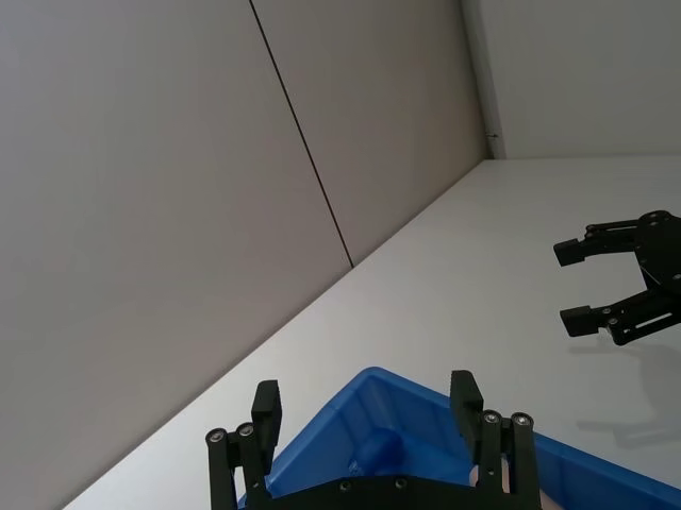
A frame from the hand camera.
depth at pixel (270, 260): 22.2 inches
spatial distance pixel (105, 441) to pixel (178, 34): 17.7 inches
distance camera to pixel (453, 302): 20.6 inches
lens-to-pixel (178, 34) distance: 17.8 inches
